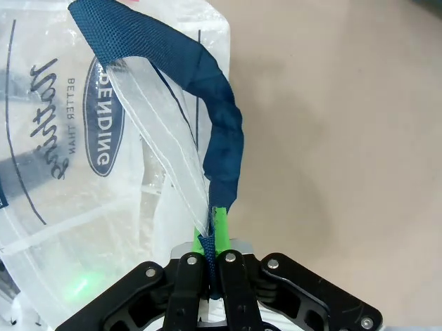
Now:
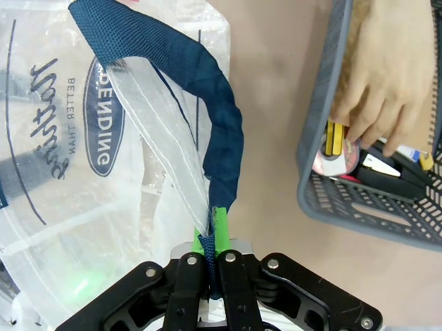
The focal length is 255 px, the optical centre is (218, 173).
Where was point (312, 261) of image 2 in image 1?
[312, 261]
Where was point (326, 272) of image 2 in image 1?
[327, 272]
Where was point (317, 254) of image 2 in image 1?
[318, 254]
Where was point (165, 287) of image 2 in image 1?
on the gripper
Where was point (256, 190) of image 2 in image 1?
[257, 190]
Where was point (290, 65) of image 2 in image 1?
[291, 64]
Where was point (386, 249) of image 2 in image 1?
[387, 249]
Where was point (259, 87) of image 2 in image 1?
[260, 86]
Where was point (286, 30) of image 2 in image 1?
[286, 29]
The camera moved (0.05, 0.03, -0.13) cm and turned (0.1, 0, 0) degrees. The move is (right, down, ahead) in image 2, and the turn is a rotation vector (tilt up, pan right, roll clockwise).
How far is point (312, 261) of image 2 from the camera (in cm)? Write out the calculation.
In image 1: (312, 261)
Lens distortion: too large to triangulate
Estimated depth: about 35.5 cm
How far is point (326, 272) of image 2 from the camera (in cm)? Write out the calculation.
In image 1: (327, 272)
Lens distortion: too large to triangulate
Estimated depth: about 35.5 cm
